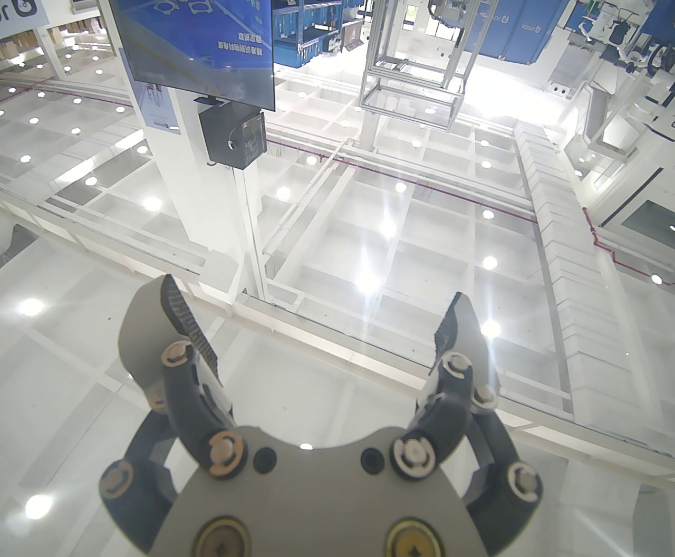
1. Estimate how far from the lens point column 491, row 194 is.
I'd say 442.1 centimeters.
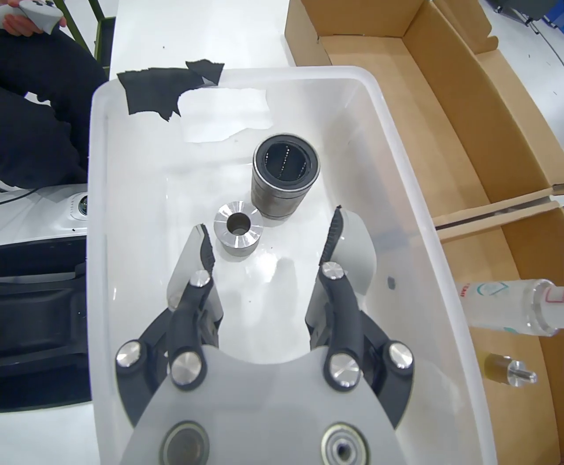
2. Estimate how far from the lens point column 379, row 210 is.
I'd say 16.0 centimeters.
